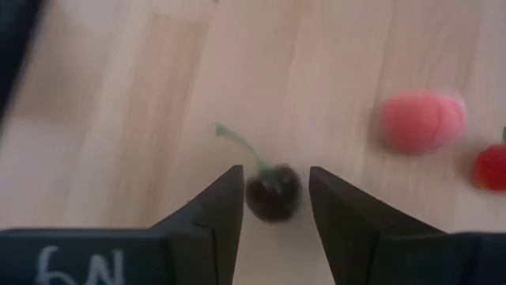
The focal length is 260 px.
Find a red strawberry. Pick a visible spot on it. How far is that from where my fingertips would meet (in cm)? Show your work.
Where the fingertips would meet: pixel (278, 185), depth ≈ 10.9 cm
Red strawberry: pixel (489, 171), depth ≈ 11.7 cm
Forward = object depth - fingertip depth = 11.7 - 10.9 = 0.8 cm
Right of the fingertips ≈ 9.8 cm
Down from the fingertips ≈ -0.5 cm
Total distance = √(forward² + right² + down²) = √(0.8² + 9.8² + (-0.5)²) = 9.8 cm
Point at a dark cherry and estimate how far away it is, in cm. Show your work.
Pixel: (273, 188)
Opposite edges: (248, 205), (301, 186)
Size in pixels = √((301 - 248)² + (205 - 186)²) = 56 px
Actual size ≈ 2.4 cm
Depth = focal length · actual size / size in pixels = 260 · 2.4 / 56 = 11.1 cm
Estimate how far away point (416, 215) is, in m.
0.124
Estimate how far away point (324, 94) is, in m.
0.132
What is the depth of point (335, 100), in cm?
13.1
